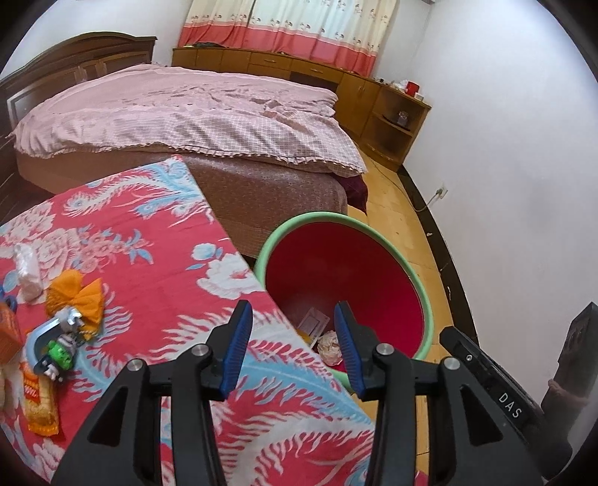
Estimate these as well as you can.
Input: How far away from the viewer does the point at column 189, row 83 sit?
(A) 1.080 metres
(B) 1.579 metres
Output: (A) 1.080 metres
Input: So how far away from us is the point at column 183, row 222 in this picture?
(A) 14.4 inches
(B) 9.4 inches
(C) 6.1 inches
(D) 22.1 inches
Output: (B) 9.4 inches
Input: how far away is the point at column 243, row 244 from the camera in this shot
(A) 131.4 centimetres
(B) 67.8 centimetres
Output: (B) 67.8 centimetres
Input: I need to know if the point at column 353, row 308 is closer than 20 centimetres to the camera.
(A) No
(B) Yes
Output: (A) No
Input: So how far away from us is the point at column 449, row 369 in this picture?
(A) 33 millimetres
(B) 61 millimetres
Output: (B) 61 millimetres
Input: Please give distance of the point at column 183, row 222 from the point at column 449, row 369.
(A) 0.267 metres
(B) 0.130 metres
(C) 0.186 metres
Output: (A) 0.267 metres
